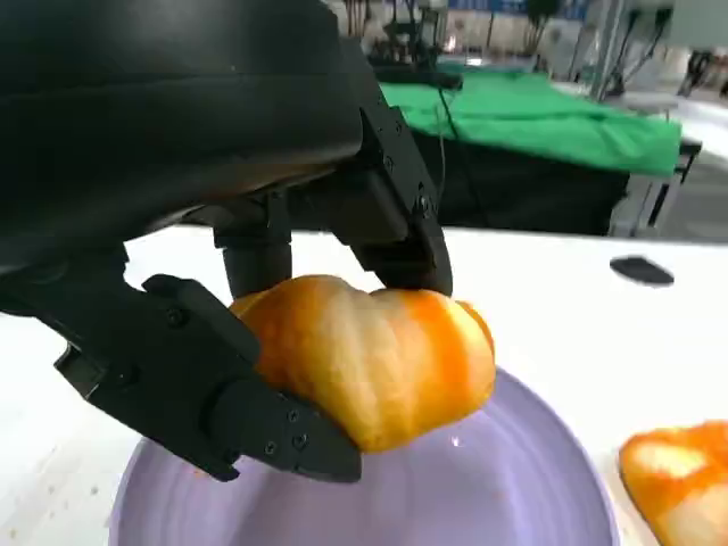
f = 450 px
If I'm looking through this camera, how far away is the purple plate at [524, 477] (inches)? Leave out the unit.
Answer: 8.2
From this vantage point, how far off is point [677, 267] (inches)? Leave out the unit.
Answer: 17.7
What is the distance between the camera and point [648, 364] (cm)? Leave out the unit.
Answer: 30.4
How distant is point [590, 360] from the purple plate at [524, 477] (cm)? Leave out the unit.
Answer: 13.0
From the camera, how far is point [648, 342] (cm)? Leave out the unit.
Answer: 32.8
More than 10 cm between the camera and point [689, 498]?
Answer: Yes
